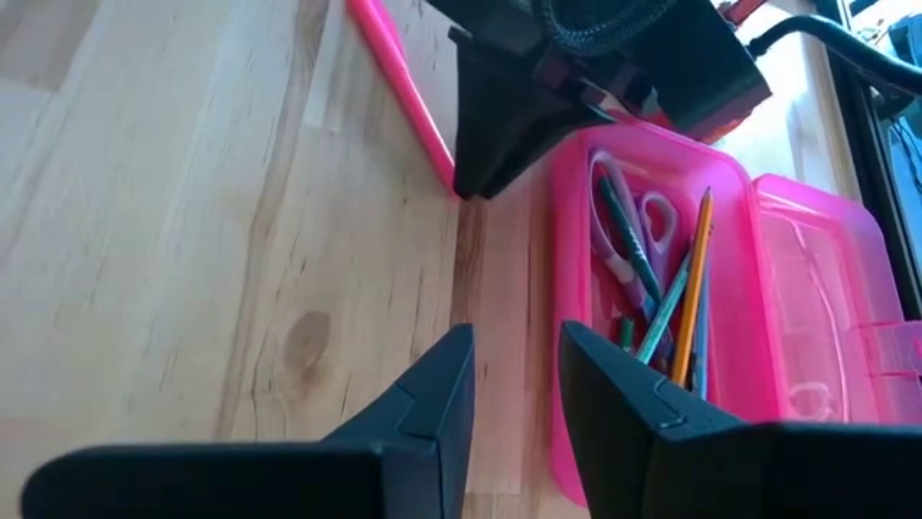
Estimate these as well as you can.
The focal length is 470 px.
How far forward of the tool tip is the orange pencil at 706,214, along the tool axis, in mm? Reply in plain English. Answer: For the fingertips to be even with the orange pencil at 706,214, the arm must advance 201 mm.
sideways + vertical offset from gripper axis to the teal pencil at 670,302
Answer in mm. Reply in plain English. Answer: In the tool frame, pointing the fingers straight at the teal pencil at 670,302 calls for a shift of 107 mm to the right and 64 mm down.
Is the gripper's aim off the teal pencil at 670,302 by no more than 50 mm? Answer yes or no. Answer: No.
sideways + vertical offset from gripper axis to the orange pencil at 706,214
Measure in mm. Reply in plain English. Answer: To line the gripper up with the orange pencil at 706,214 in its own frame, it should move 143 mm to the right and 23 mm down.
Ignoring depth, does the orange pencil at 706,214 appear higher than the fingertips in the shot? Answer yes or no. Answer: Yes.
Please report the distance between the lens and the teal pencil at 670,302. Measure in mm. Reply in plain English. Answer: The distance between the lens and the teal pencil at 670,302 is 275 mm.
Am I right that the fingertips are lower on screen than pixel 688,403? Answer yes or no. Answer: No.
